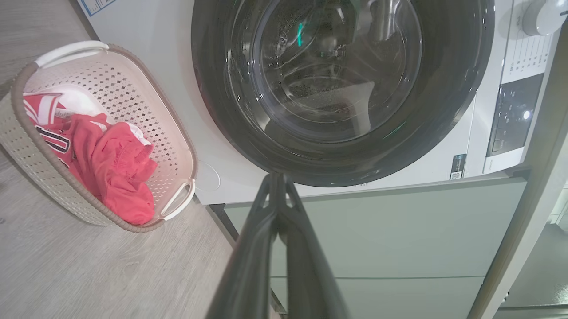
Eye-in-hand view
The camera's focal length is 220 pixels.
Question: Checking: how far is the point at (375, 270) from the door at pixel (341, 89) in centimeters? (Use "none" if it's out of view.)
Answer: 66.1

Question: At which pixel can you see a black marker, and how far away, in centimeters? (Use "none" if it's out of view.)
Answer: none

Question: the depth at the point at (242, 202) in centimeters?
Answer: 70.7

